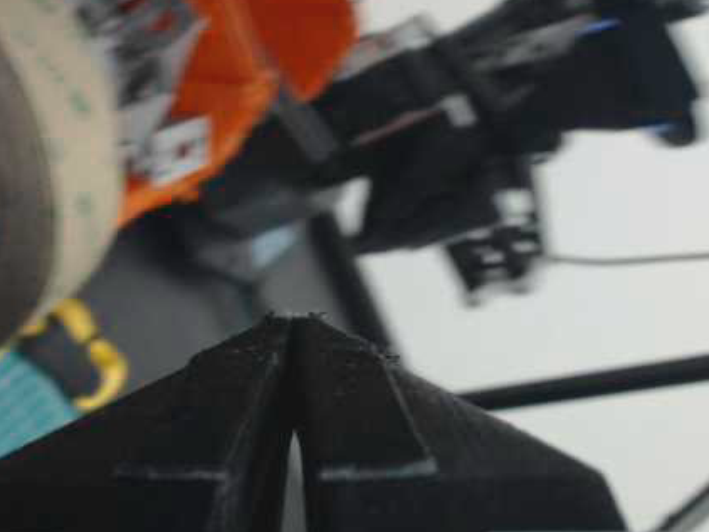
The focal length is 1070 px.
what depth is the point at 163,26 at Answer: The camera is 14.1 inches from the point at 163,26.
camera to the point at 22,24 distance pls Answer: 8.4 inches from the camera.
Tell which is farther away: the point at 170,42 or the point at 237,195. Answer: That would be the point at 237,195.
What depth would a depth sensor at the camera report for the point at 189,239? Answer: It's roughly 30.5 inches from the lens.
